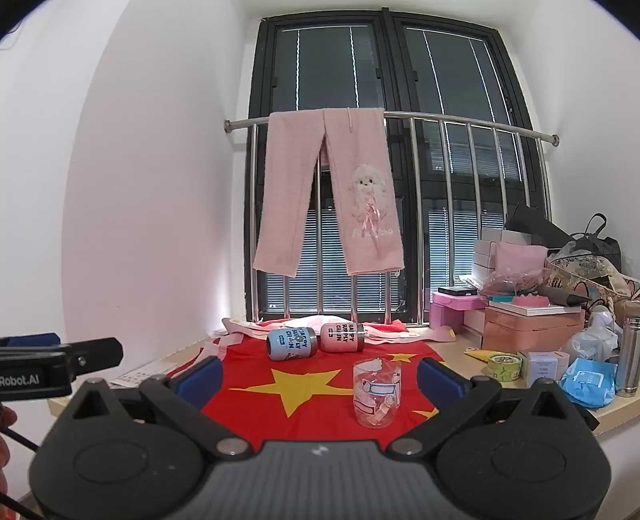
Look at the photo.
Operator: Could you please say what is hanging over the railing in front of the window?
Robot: A pair of children's trousers
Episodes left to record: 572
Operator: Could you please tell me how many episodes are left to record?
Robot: 572 episodes
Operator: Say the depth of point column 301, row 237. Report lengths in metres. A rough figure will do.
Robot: 1.06 meters
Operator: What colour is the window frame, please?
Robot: The window frame is black.
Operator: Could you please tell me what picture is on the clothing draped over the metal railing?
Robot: It shows a fluffy white animal with a pink bow.
